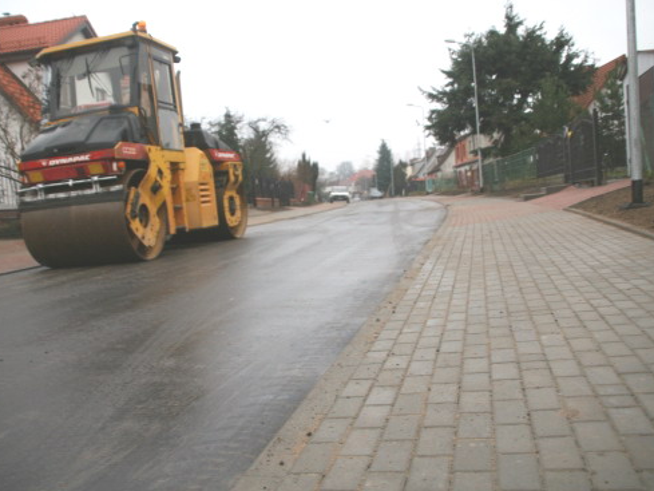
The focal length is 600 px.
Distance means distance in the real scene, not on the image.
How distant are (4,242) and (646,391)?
49.3ft

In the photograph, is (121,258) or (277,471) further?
(121,258)

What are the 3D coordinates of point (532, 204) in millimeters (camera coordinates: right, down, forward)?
(5970, -1205, 17822)

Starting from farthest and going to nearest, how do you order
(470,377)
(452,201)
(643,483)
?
(452,201) → (470,377) → (643,483)

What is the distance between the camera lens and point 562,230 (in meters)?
10.2

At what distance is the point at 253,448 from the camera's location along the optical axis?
9.11 ft

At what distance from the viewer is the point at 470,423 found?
282cm

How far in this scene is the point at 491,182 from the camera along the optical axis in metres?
36.8

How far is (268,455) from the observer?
2656 millimetres

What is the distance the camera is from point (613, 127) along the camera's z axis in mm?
23002

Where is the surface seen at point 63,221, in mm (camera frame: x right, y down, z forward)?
(-3891, -356, 8729)

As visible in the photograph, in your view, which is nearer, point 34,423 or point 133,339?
point 34,423

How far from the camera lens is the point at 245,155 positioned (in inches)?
1819

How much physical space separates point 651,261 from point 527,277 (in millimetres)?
1418

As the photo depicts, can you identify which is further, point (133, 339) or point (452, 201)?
point (452, 201)

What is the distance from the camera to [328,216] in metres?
25.2

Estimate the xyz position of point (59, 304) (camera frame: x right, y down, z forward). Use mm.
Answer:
(-2866, 631, 6331)

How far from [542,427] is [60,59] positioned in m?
10.3

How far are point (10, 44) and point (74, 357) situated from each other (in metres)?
27.5

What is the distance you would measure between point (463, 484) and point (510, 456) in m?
0.30

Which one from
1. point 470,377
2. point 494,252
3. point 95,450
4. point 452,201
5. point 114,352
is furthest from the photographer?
point 452,201

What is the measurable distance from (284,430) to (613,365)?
74.6 inches

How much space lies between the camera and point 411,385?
335 cm
